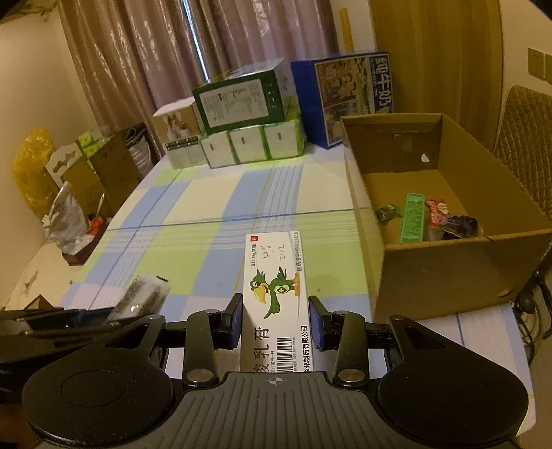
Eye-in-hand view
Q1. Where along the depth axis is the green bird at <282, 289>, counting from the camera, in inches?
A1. 5.5 inches.

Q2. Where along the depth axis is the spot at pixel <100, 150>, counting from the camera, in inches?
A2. 43.2 inches.

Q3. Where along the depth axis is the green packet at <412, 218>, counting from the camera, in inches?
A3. 12.2 inches.

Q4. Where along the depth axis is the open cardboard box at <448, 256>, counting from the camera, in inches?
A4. 7.4 inches.

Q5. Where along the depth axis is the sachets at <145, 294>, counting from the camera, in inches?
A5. 7.7 inches.

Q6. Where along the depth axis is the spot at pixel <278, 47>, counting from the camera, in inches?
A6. 47.2 inches.

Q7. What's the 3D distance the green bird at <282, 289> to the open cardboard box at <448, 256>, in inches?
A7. 6.1 inches.

